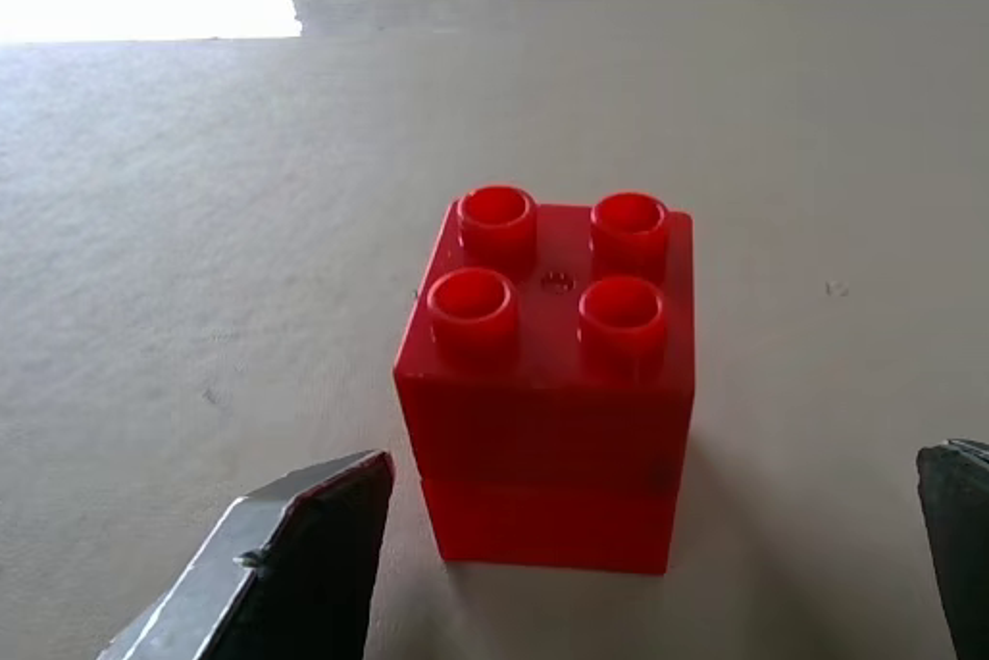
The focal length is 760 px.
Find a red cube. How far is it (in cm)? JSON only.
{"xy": [549, 378], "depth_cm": 8.5}
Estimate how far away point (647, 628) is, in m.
0.103
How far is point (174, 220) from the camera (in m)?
0.162
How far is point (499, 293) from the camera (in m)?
0.087
